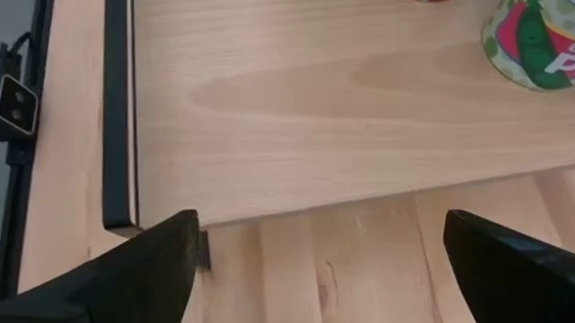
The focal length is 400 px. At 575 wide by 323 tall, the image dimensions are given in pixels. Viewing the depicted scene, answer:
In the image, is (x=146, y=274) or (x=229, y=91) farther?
(x=229, y=91)

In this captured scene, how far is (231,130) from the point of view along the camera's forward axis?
0.206m

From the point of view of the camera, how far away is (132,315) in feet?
0.229

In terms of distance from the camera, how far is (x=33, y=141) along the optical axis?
0.362 meters

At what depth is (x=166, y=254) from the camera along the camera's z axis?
0.083 m

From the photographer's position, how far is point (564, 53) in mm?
186

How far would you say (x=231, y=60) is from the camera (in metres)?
0.222

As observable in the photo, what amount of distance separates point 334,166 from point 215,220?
63 mm

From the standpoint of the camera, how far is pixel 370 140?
0.669 feet

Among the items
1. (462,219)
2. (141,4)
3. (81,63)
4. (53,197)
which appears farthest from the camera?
(81,63)

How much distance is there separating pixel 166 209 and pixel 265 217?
4.8cm

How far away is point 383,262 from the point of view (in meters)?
0.325

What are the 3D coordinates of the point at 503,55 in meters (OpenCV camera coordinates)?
(0.116, -0.057, 0.210)

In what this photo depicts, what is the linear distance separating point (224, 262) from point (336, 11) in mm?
210

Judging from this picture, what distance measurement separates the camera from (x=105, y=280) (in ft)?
0.217

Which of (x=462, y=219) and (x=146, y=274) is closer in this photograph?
(x=146, y=274)

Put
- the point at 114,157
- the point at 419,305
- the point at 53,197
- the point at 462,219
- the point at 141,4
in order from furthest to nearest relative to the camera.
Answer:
the point at 53,197, the point at 419,305, the point at 141,4, the point at 114,157, the point at 462,219

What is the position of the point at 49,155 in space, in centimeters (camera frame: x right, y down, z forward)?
(-21.5, -0.6, 36.1)

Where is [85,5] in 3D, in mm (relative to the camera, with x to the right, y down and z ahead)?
(-215, -166, 421)

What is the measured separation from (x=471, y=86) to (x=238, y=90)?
0.415 ft

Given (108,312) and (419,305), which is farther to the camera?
(419,305)

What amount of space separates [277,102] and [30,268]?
0.262 metres

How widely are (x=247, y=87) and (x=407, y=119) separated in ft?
0.284
